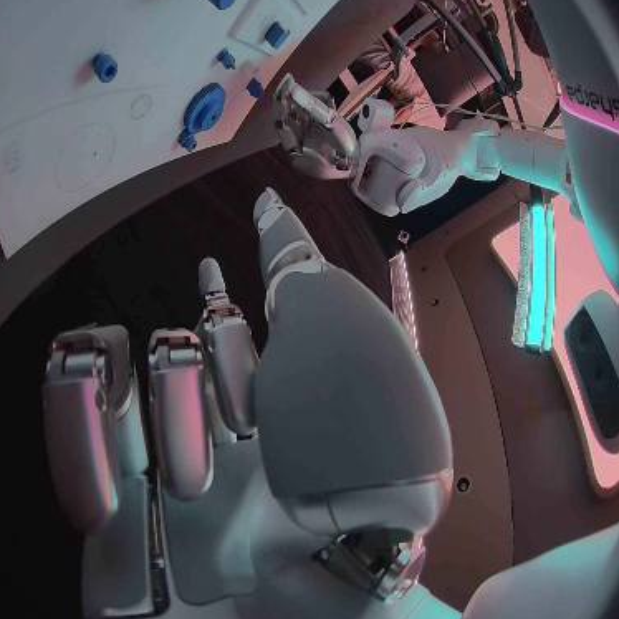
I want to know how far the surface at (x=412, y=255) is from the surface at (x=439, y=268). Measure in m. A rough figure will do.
0.5
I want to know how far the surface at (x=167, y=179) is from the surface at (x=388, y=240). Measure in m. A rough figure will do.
2.8
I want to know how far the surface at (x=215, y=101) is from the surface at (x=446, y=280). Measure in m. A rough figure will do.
2.2
